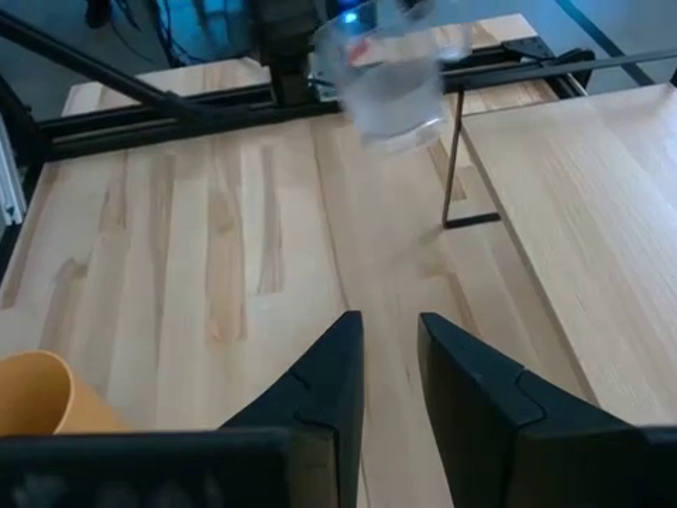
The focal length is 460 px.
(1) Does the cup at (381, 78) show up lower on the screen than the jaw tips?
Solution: No.
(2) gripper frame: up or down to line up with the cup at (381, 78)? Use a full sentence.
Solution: In the tool frame, pointing straight at the cup at (381, 78) requires the gripper to move up.
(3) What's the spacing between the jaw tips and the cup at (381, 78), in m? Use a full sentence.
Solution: The cup at (381, 78) lies roughly 0.241 m from the fingertips.
